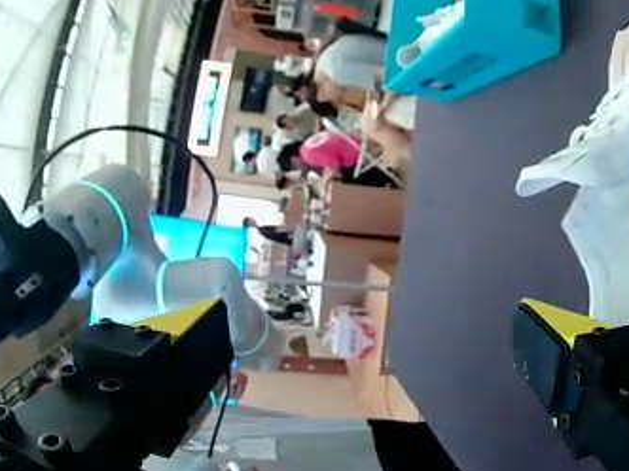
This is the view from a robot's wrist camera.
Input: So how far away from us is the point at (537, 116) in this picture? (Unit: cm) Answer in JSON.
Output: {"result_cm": 43.8}
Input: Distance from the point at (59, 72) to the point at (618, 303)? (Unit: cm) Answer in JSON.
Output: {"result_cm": 692.7}
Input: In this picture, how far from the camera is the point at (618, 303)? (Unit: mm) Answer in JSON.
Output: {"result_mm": 227}
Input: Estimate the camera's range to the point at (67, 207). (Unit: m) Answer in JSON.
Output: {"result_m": 0.314}
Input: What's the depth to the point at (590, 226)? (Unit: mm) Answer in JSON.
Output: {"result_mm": 233}
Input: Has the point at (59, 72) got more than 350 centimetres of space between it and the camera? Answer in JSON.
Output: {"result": true}
